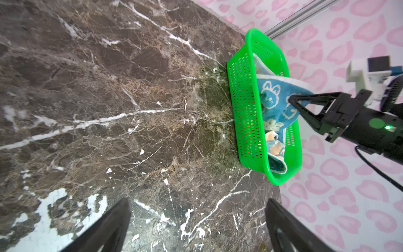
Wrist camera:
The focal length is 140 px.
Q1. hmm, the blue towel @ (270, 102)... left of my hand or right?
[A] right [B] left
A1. [A]

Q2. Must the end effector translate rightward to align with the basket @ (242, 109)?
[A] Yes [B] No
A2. [A]

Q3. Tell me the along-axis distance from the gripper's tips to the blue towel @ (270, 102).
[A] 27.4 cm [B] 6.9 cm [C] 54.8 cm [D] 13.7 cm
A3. [A]

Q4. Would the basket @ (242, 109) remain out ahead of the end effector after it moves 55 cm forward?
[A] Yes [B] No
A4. [B]

